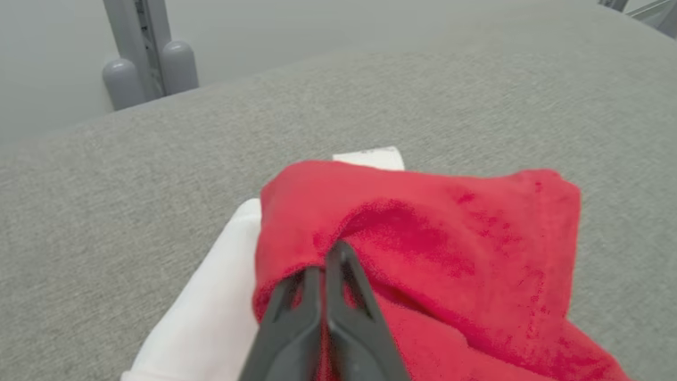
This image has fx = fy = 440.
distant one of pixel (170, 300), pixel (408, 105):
pixel (408, 105)
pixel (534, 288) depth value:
11.7 centimeters
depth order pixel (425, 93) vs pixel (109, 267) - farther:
pixel (425, 93)
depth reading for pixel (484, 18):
40.2 centimeters
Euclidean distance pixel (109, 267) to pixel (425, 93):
21.9 centimeters
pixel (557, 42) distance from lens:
37.5 centimeters
